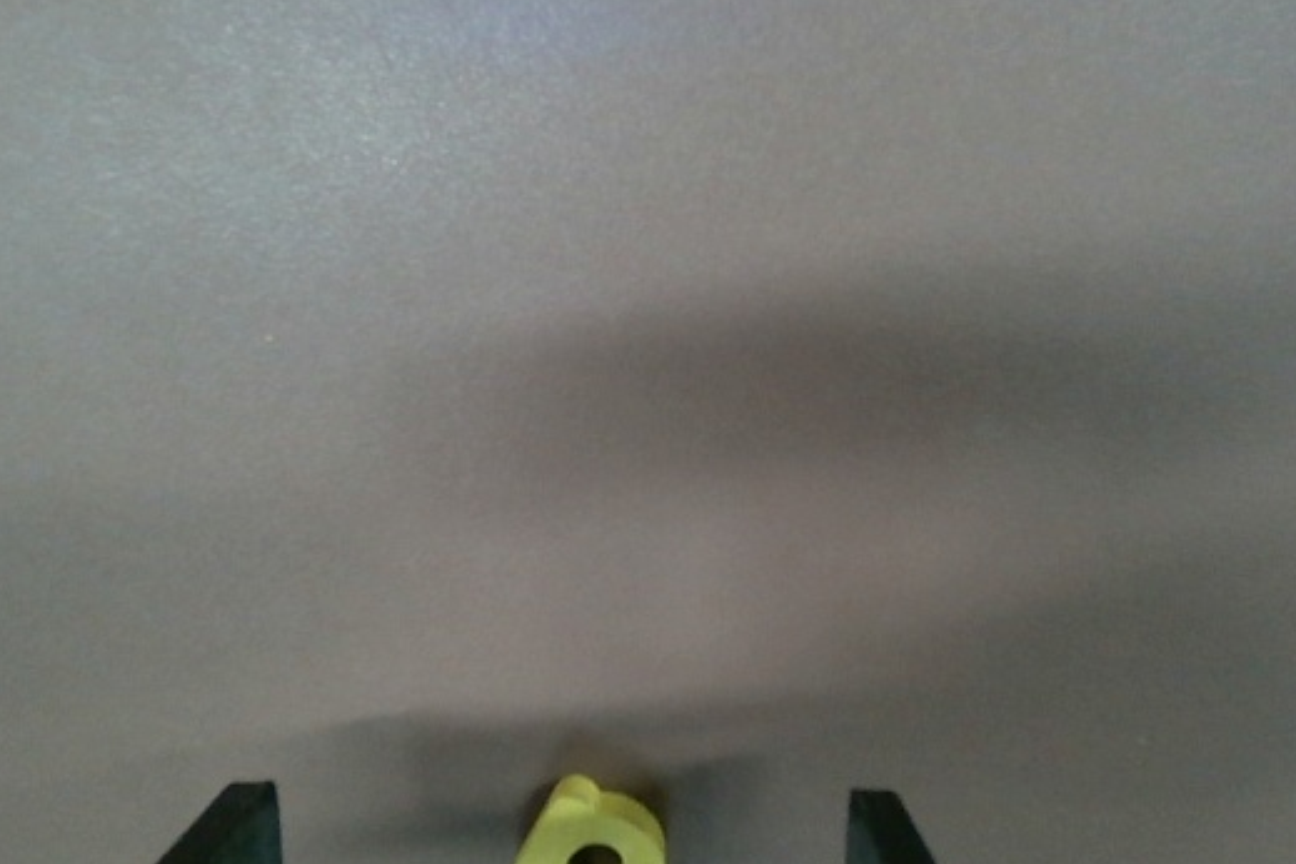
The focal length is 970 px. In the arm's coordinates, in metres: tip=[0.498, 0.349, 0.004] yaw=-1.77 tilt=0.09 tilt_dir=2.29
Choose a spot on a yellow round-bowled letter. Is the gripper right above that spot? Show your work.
Yellow round-bowled letter: pixel (585, 862)
Going straight down, the gripper lands at: (575, 792)
Gap right in the image: about 0.001 m
Gap up in the image: about -0.018 m
Image right, in the arm's axes = (cos(yaw), sin(yaw)) = (cos(-1.77), sin(-1.77)) = (-0.198, -0.980)
Image up, in the arm's axes = (-sin(yaw), cos(yaw)) = (0.980, -0.198)
Move = gap right * image right + gap up * image up = 0.001 * (-0.198, -0.980) + (-0.018) * (0.980, -0.198) = (-0.018, 0.003) m
Target = tip + move = (0.498, 0.349) + (-0.018, 0.003) = (0.480, 0.352) m
Length of the move = sqrt((-0.018)^2 + 0.003^2) = 0.018 m
Lined up (within 0.02 m)? 0.018 < 0.02, so yes
